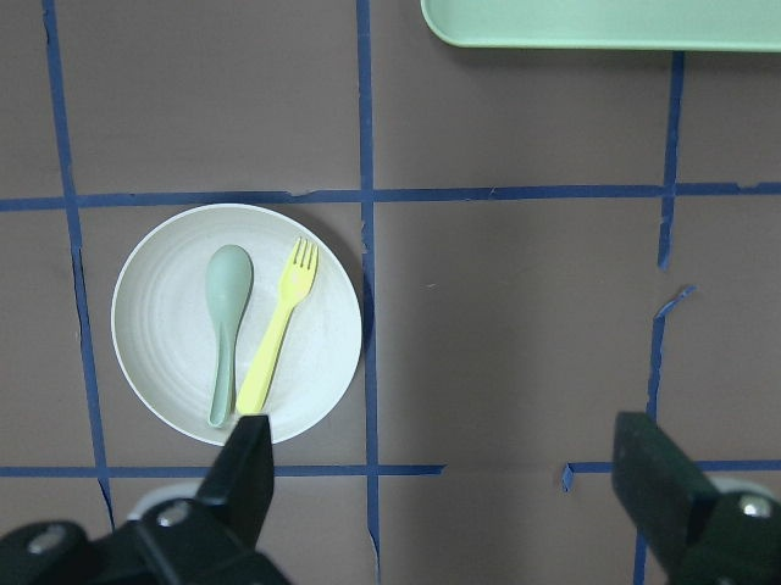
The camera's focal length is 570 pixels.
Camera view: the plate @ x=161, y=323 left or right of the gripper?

left

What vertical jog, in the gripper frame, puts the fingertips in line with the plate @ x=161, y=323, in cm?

5.2 centimetres down

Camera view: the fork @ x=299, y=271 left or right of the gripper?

left

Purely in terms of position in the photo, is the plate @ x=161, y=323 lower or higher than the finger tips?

higher

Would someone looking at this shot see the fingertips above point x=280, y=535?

yes

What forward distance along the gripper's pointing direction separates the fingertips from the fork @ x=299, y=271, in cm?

30.0 centimetres

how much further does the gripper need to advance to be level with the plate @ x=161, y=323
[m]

0.302 metres

